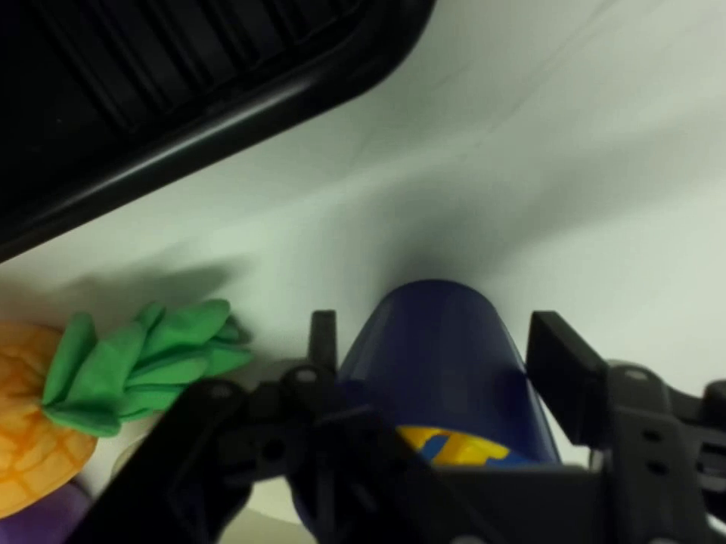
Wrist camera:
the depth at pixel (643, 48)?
15.7 centimeters.

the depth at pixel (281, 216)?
20.0 centimeters.

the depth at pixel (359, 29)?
13.9 centimeters.

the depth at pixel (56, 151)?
19.9 centimeters.

